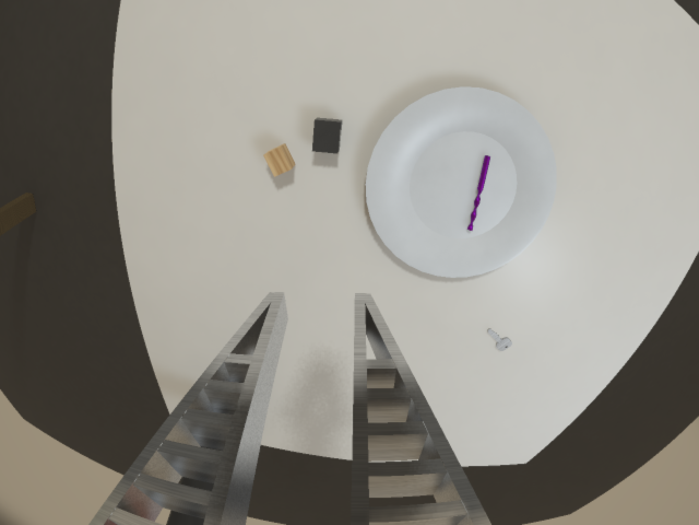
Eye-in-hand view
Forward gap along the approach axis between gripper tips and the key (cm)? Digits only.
22.4

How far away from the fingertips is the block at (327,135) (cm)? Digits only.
21.8

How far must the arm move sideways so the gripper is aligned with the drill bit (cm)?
right by 12.9

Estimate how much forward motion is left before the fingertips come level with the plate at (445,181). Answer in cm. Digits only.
22.7

